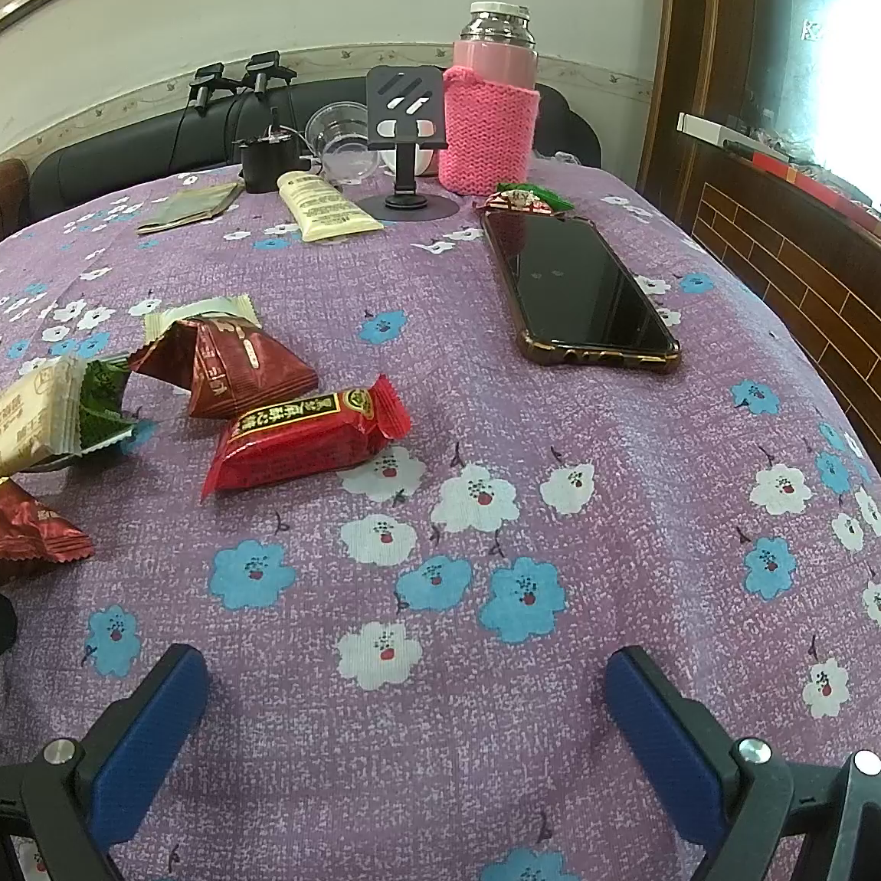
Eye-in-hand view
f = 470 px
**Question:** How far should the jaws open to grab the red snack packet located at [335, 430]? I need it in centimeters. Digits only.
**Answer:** 2.4

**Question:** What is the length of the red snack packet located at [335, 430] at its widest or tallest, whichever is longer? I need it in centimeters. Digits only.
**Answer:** 6.2

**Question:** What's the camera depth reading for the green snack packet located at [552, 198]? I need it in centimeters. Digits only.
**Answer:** 28.0

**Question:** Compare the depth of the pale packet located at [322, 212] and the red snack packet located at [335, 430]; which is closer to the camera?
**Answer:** red snack packet

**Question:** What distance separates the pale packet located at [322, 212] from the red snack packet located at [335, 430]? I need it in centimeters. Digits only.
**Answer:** 21.9

